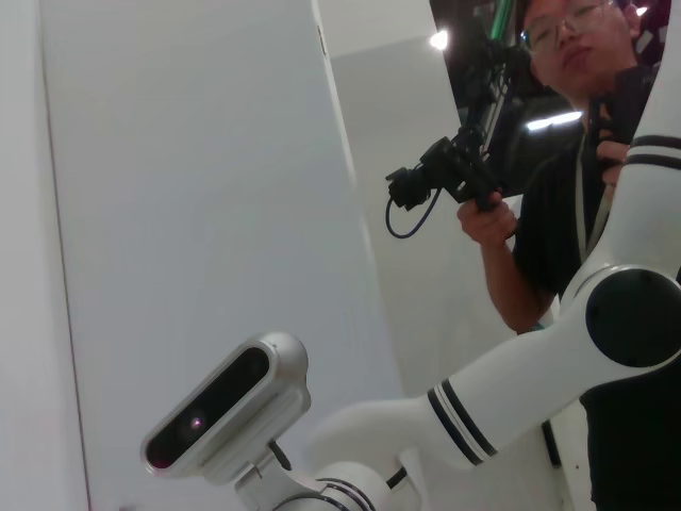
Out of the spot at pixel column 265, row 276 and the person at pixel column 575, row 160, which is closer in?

The spot at pixel column 265, row 276.

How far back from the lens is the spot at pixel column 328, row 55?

85.2 cm.

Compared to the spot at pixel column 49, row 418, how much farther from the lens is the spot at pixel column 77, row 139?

15.9 cm.

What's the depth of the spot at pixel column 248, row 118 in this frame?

84.0 cm.

